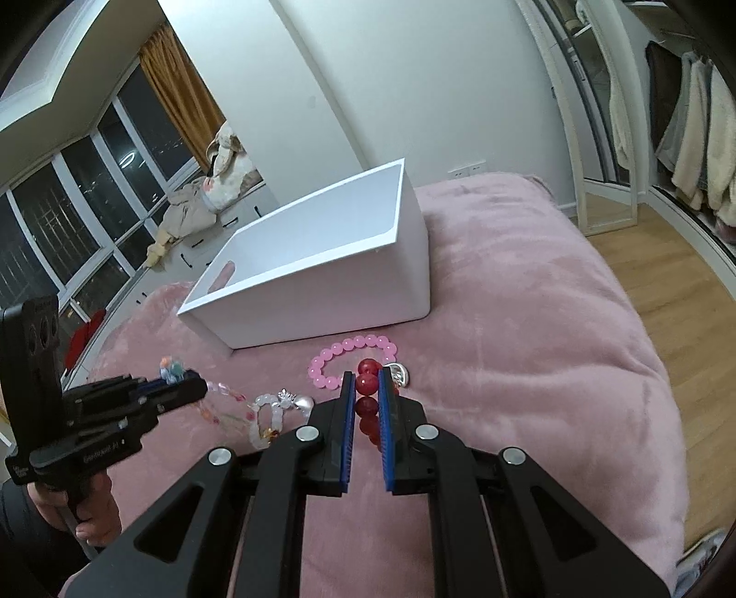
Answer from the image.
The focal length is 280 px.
Can you tell me whether the spot at pixel 436,140 or the spot at pixel 147,284 is closer to the camera? Return JSON. -> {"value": "spot at pixel 436,140"}
How far off is the spot at pixel 406,124 from the spot at pixel 404,429? I need it in centimeters. Return JSON. -> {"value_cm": 113.1}
What distance separates the spot at pixel 402,445 from the camera? I need it in centimeters. Return JSON. -> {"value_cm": 7.2}
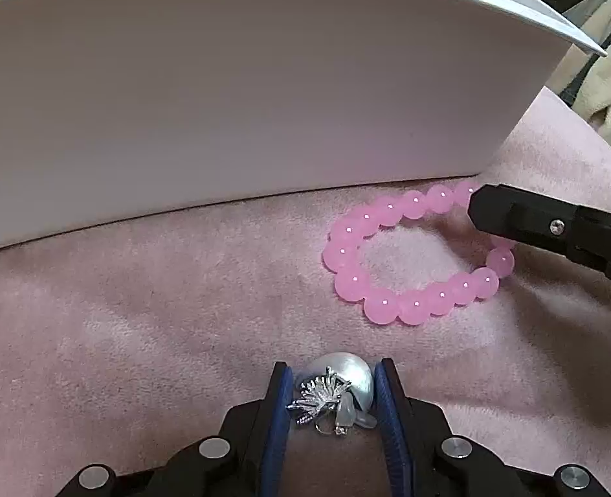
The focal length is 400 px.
Can you tell me whether the spot at pixel 407,156 or the spot at pixel 45,224 is closer to the camera? Return JSON. -> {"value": "spot at pixel 45,224"}
How far off is the spot at pixel 45,224 from the spot at pixel 13,188? I need it in centimeters. Return JSON. -> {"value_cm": 2.4}
What distance separates the spot at pixel 586,348 from the camera? I need it in centimeters. Return JSON. -> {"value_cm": 14.1}
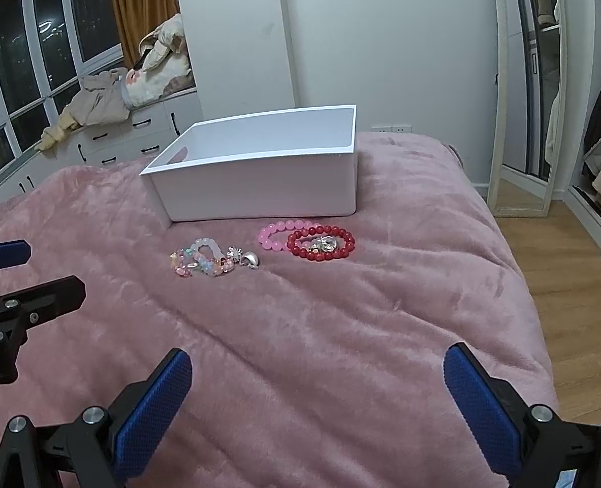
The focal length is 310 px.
Can you tell me whether the spot at pixel 413,275 or the spot at pixel 309,252 is closer to the camera? Return JSON. -> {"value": "spot at pixel 413,275"}
How far off is the spot at pixel 413,275 from the spot at pixel 347,202? I need it in centimeters. Return JSON. -> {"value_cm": 13.6}
What distance separates the spot at pixel 347,202 from the camera? I need it in centimeters. Return JSON. -> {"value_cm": 38.2}
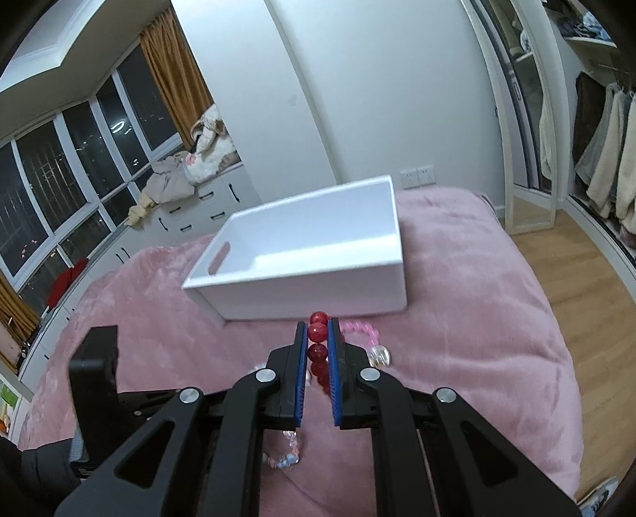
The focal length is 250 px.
Can you tell me whether the spot at pixel 387,402 or the spot at pixel 393,94 is closer to the camera? Return JSON. -> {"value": "spot at pixel 387,402"}
How far off is the spot at pixel 393,94 from the spot at pixel 496,184? I need it in centimeters. Return JSON. -> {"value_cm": 71.3}
What distance separates the spot at pixel 355,300 from the camera? I need it in centimeters. Return JSON. -> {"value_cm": 26.9}
